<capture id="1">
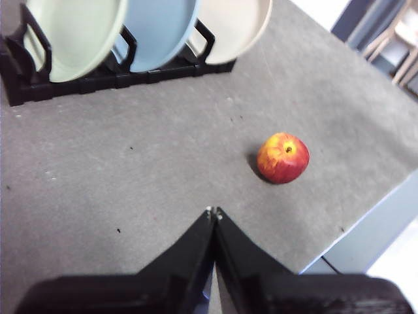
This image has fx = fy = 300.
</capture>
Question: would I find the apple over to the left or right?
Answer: right

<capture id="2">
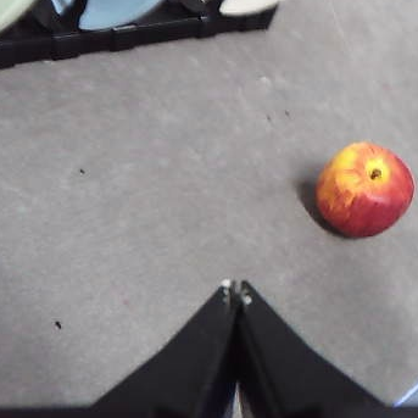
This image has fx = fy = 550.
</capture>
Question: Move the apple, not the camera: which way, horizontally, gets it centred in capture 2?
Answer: left

